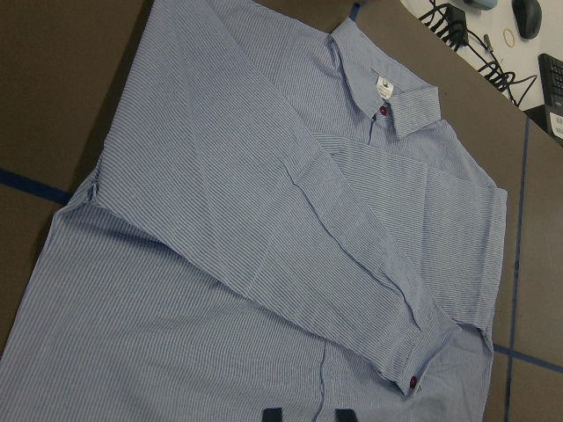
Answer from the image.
Between the spot at <211, 46> and the spot at <369, 30>, the one closer to the camera is the spot at <211, 46>.
The spot at <250, 47> lies at roughly forty-one centimetres from the camera.
When the spot at <317, 29> and the spot at <266, 149> are compared by camera distance, the farther is the spot at <317, 29>.
From the viewpoint of this photo, the spot at <480, 76> is sixty-four centimetres away.
From the spot at <350, 289> to the spot at <480, 76> it is forty-four centimetres.
The estimated depth of the spot at <350, 289> from the camera is forty-three centimetres.
